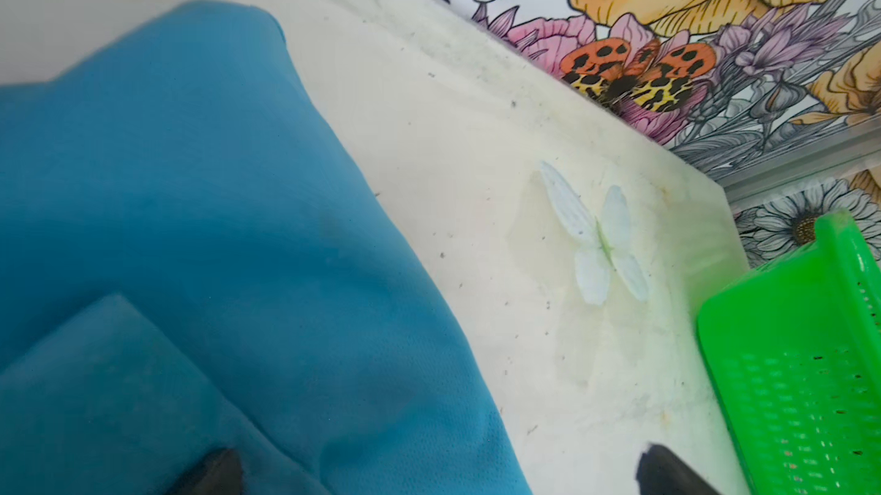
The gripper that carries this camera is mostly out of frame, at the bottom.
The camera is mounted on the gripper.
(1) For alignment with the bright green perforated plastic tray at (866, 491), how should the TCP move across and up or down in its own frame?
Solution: You'd move 0.239 m right and 0.135 m down.
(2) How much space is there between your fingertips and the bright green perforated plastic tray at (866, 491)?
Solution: It's 0.288 m.
